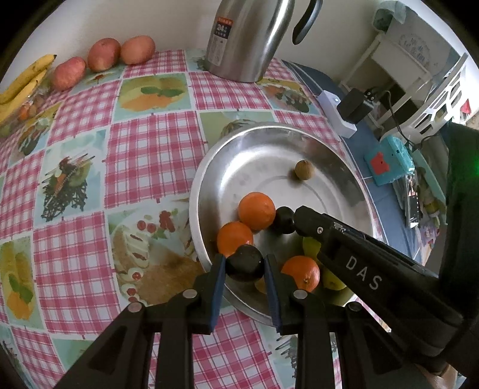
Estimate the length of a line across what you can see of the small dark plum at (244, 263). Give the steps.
True size ≈ 2.5 cm
Edge pixels: (244, 244), (244, 281)
Size in pixels = 281 − 244 = 37 px
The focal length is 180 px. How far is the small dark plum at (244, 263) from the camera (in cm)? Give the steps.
Depth = focal length × true size / size in pixels = 180 × 2.5 / 37 = 12.2 cm
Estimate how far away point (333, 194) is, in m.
0.236
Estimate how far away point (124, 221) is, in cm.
15.4
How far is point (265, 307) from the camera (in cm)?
14.7
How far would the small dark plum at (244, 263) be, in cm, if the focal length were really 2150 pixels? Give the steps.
Depth = focal length × true size / size in pixels = 2150 × 2.5 / 37 = 145.3 cm
